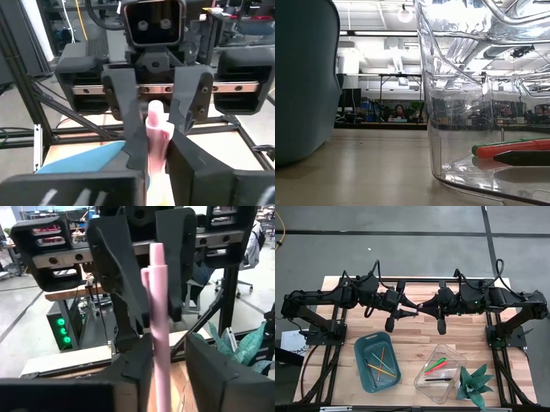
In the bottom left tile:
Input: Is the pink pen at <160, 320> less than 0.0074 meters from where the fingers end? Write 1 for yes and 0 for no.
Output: 0
